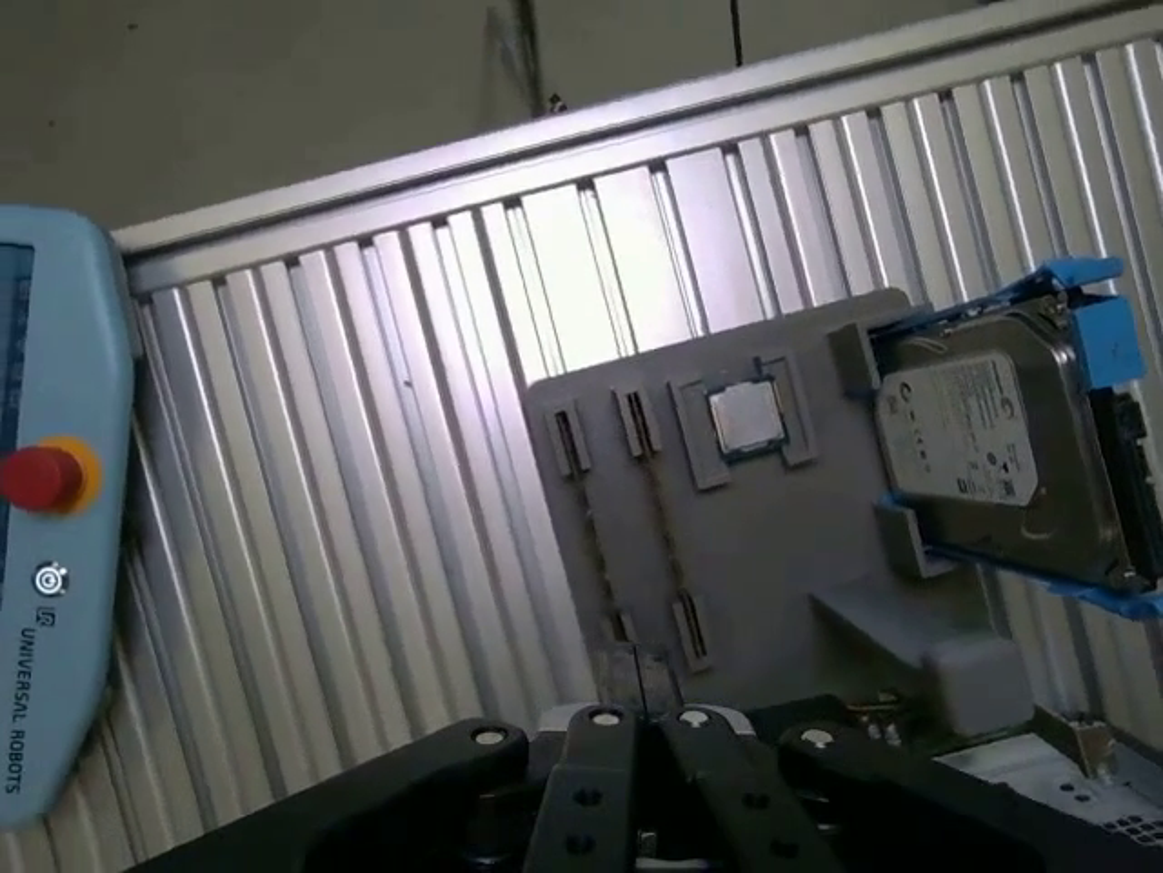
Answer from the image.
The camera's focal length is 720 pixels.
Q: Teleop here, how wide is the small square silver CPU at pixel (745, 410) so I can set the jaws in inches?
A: around 1.3 inches
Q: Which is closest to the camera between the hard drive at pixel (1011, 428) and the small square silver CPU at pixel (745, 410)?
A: the hard drive
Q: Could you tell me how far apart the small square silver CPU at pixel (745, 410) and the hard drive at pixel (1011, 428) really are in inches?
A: around 4.9 inches
